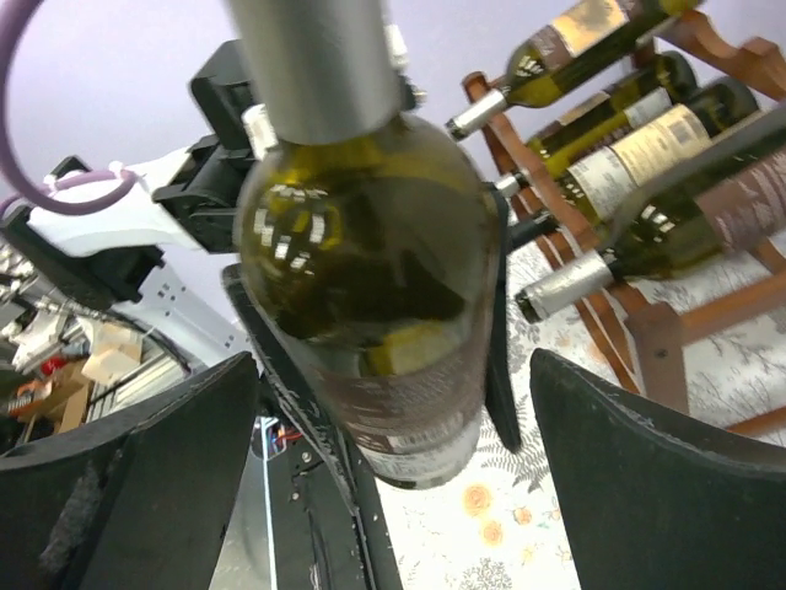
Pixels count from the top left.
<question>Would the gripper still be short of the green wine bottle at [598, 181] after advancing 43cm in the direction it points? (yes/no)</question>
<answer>No.</answer>
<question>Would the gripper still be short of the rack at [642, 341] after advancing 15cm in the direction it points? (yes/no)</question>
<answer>No.</answer>
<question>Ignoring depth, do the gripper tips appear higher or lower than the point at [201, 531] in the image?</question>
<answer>Higher.</answer>
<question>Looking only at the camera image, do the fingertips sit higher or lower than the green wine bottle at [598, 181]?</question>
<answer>Lower.</answer>
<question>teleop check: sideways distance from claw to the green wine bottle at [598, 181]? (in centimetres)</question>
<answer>21.5cm right.</answer>
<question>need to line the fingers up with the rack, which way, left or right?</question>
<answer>Right.</answer>
